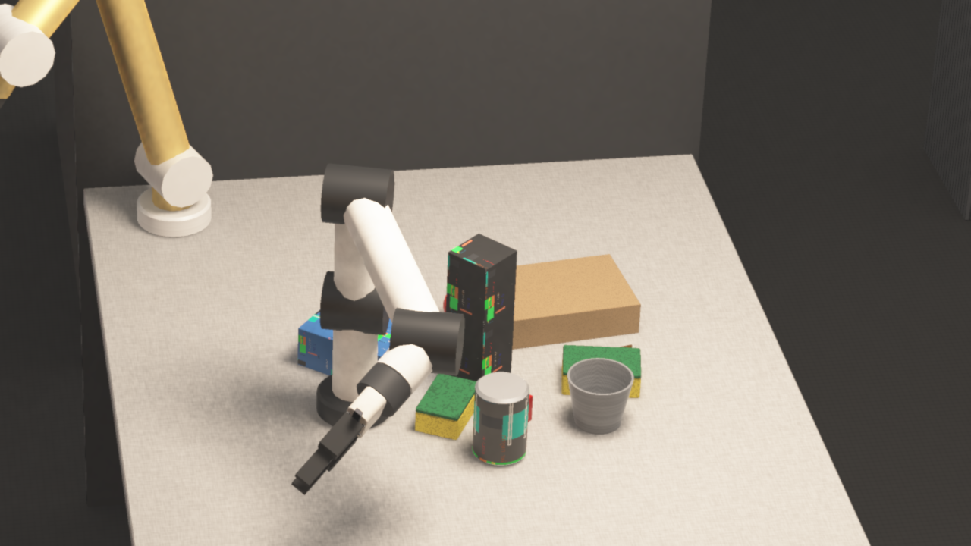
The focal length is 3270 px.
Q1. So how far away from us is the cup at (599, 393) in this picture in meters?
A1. The depth is 4.47m.

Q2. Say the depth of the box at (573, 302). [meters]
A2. Somewhere near 4.71m.

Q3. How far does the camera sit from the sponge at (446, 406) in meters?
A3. Looks like 4.50m.

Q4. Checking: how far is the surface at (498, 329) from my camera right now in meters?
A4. I'd say 4.56m.

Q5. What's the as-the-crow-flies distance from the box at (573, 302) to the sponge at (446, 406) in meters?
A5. Straight line: 0.32m.

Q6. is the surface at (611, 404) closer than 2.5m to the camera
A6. No

